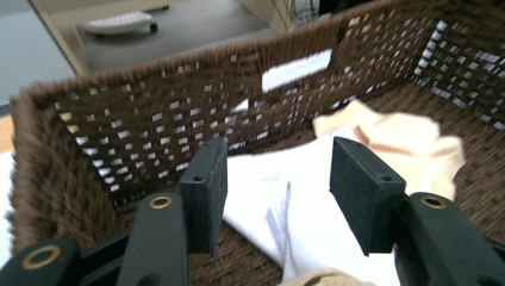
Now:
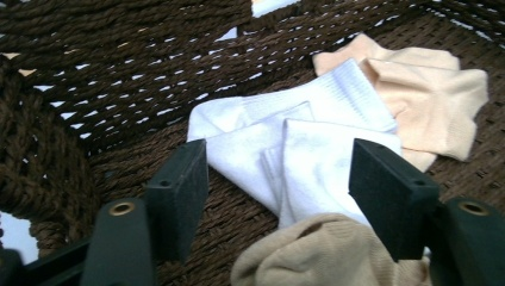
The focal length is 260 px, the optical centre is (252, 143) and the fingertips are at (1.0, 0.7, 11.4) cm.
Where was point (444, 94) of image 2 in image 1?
[426, 158]
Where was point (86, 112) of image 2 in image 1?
[118, 168]
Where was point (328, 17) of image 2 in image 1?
[325, 88]
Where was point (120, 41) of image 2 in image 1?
[156, 114]
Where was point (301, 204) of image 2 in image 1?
[302, 258]
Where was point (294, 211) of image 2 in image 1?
[296, 264]
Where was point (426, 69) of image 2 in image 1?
[411, 134]
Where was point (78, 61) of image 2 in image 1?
[120, 130]
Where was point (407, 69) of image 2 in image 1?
[394, 133]
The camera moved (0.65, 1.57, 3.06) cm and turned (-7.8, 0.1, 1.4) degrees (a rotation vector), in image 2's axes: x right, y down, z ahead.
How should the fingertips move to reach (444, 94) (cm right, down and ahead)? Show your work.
Same point in image 1: (426, 158)
Lens distortion: small
Without the rotation = (426, 158) rotated by (7.8, -0.1, -1.4) degrees = (426, 118)
Parallax in y = 118 - 94 = 24 px
Pixels from centre = 118 - 143 = -25 px
Depth = (focal length · move down - pixels from centre · move ahead) / parallax = (260 · 1.57 - (-25) · 3.06) / 24 = (408.2 - (-76.5)) / 24 = 484.7 / 24 = 20.2 cm
Right of the camera ≈ 15.1 cm
Down from the camera ≈ -3.8 cm
From the fingertips = (right, down, depth) - fingertips = (15.1, -3.8, 20.2) - (1.0, 0.7, 11.4) = (14.1, -4.5, 8.8) cm
Between the fingers? no
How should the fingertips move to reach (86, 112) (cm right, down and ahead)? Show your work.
Same point in image 1: (118, 168)
Lens distortion: small
Without the rotation = (118, 168) rotated by (7.8, -0.1, -1.4) degrees = (118, 136)
Parallax in x = 118 - 86 = 32 px
Pixels from centre = 118 - 252 = -134 px
Depth = (focal length · move right - pixels from centre · move ahead) / parallax = (260 · 0.65 - (-134) · 3.06) / 32 = (169 - (-410.04)) / 32 = 579.04 / 32 = 18.1 cm
Right of the camera = (x - centre x) · depth / focal length = (86 - 252) · 18.1 / 260 = -11.6 cm
Down from the camera = (y - centre y) · depth / focal length = (112 - 143) · 18.1 / 260 = -2.2 cm
From the fingertips = (right, down, depth) - fingertips = (-11.6, -2.2, 18.1) - (1.0, 0.7, 11.4) = (-12.6, -2.9, 6.7) cm
Between the fingers? no
